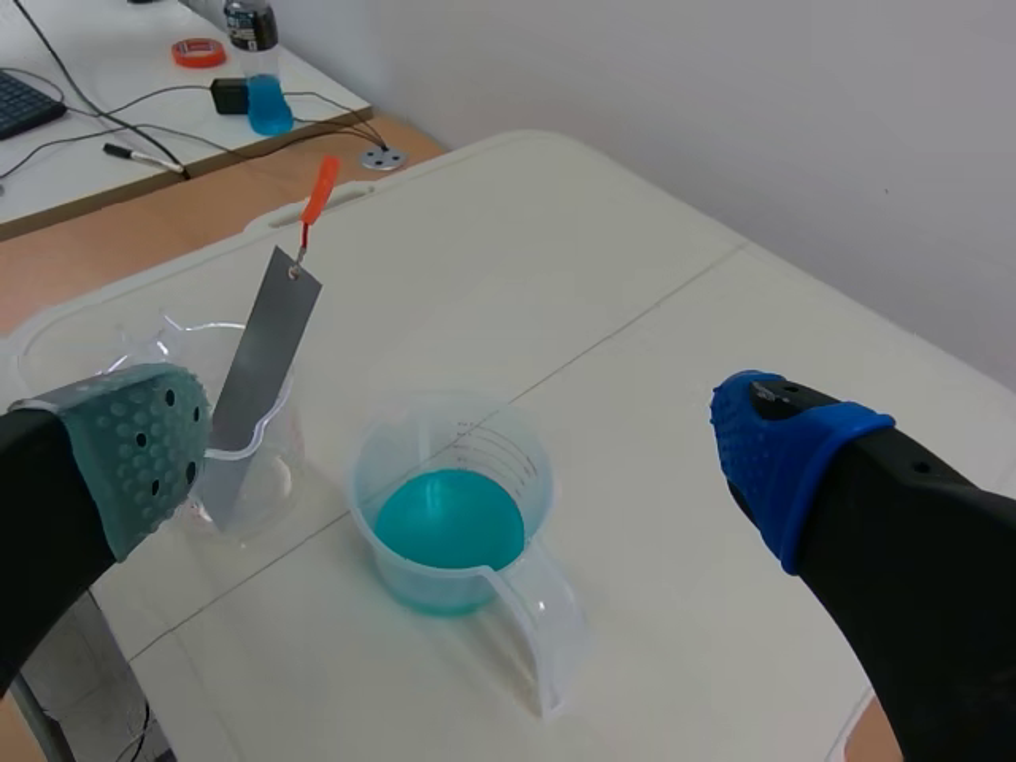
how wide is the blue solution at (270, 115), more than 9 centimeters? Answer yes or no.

No

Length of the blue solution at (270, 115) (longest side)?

About 8.9 centimeters

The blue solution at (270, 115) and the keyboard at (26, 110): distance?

About 36.5 centimeters

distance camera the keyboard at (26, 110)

About 94.1 centimeters

